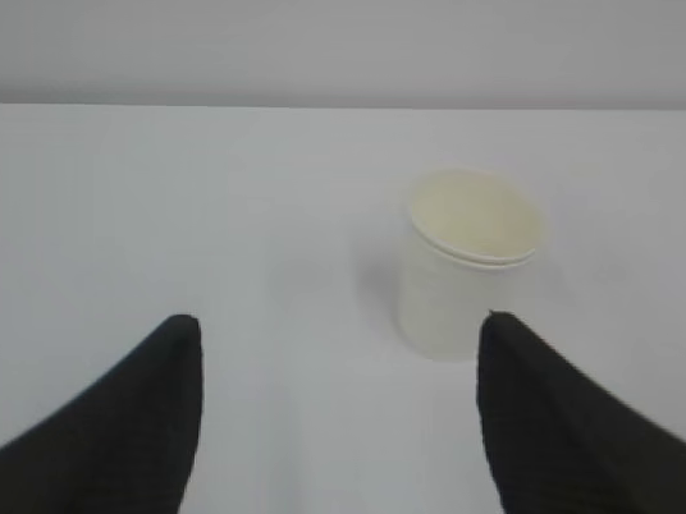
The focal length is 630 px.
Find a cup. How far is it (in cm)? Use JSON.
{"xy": [476, 229], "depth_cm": 32.3}
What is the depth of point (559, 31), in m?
0.541
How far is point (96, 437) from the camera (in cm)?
7.9
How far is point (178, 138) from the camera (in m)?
0.481
